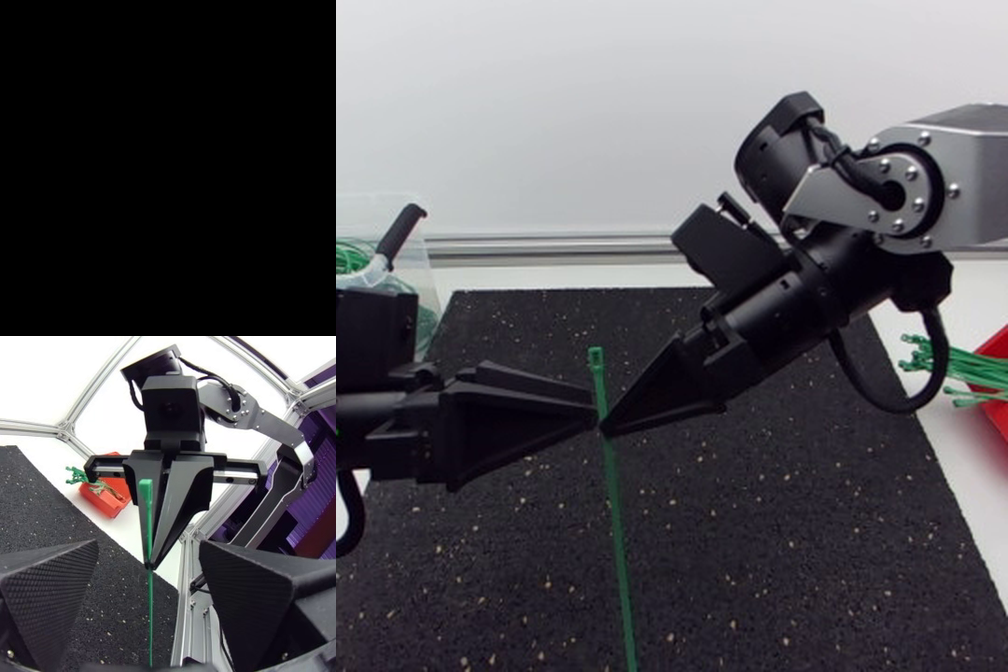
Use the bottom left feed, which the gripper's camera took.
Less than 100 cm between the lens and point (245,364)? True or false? True
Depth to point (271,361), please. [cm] Roughly 62.7 cm from the viewpoint.
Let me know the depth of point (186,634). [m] 0.357 m from the camera.
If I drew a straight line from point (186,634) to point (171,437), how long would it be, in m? Approximately 0.364 m.
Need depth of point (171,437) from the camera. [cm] I'd estimate 16.9 cm.
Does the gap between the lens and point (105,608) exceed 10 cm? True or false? True
